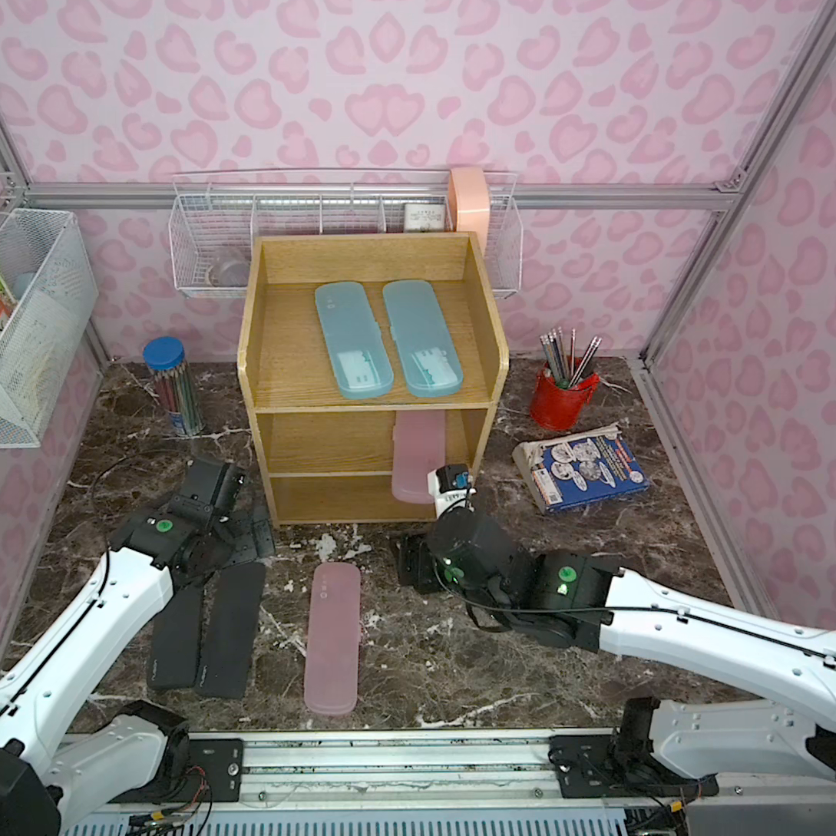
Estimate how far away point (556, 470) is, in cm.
102.0
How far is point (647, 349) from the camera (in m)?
1.250
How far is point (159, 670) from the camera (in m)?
0.812
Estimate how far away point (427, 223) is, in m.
0.936
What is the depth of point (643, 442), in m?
1.094
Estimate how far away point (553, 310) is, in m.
1.189
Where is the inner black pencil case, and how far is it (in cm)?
(232, 621), 86.8 cm
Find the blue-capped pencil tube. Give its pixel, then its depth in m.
(165, 358), 0.966 m
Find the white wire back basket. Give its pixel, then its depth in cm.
(214, 220), 98.5 cm
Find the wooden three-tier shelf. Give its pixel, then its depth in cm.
(339, 337), 79.9 cm
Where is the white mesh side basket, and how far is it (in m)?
(10, 398), 0.740 m
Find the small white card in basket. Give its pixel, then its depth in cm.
(417, 216), 93.6 cm
